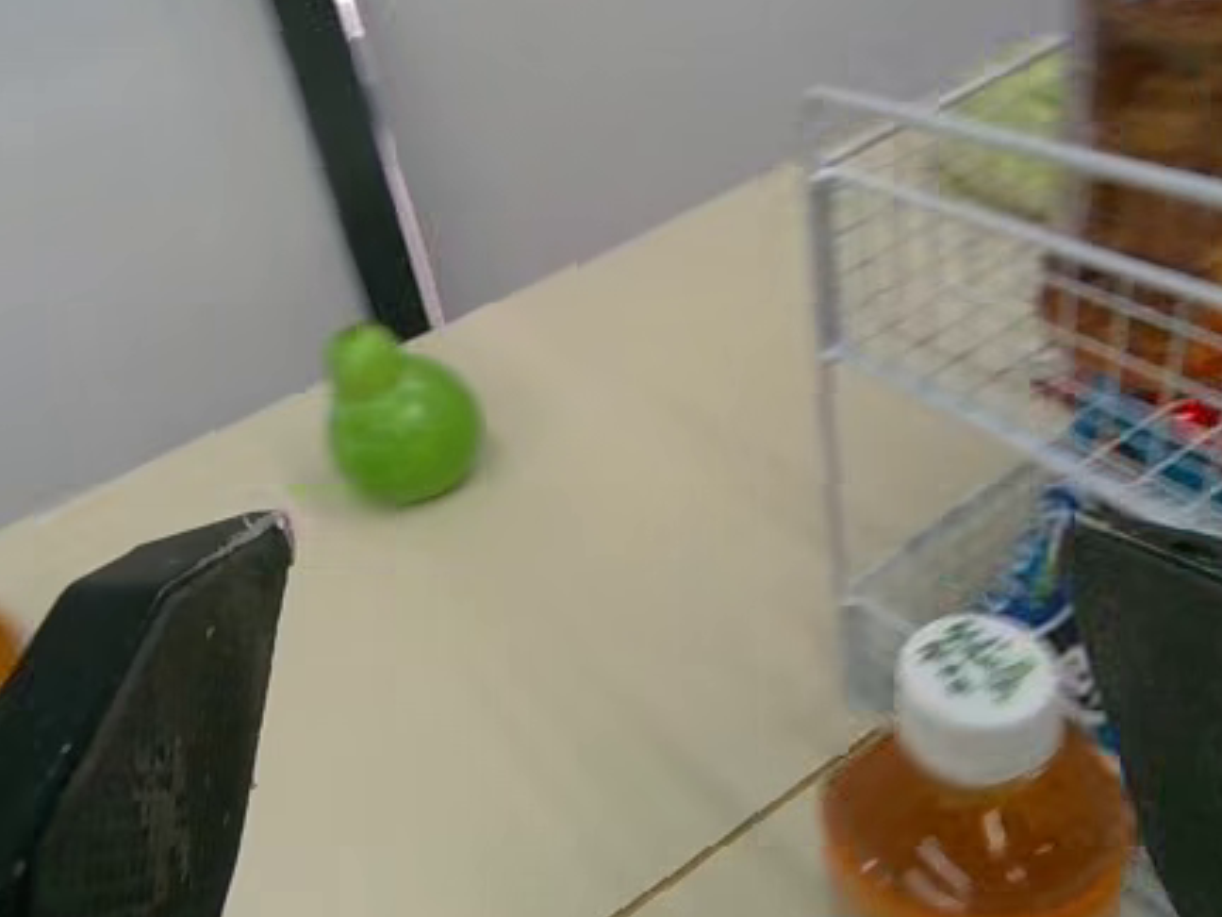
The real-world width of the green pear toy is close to 0.068 meters.
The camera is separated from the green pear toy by 0.506 meters.
